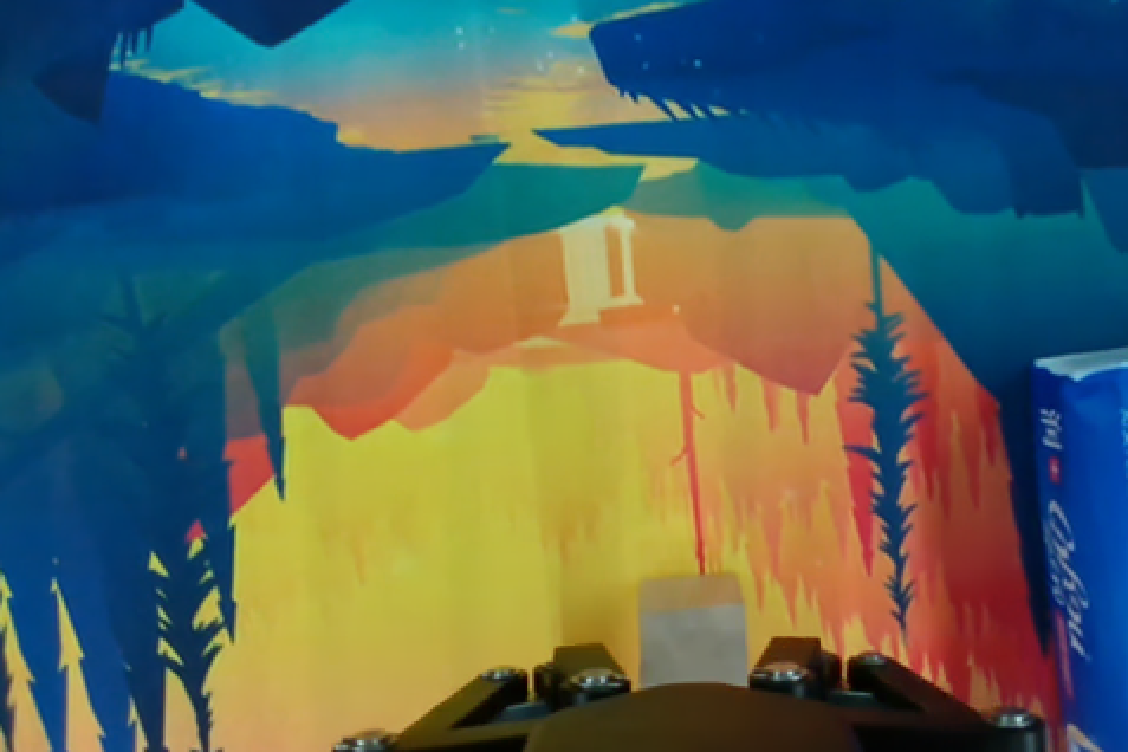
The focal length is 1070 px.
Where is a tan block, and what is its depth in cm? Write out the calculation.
Pixel: (691, 606)
Edges: (640, 632), (744, 629)
Size in the image = sqrt((744 - 640)**2 + (632 - 629)**2) = 104 px
Real size ~ 2.8 cm
Depth = focal length * real size / size in the image = 1070 * 2.8 / 104 = 28.8 cm
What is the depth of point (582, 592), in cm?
31.0
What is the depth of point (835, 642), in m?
0.316
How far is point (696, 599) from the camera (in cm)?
28.8
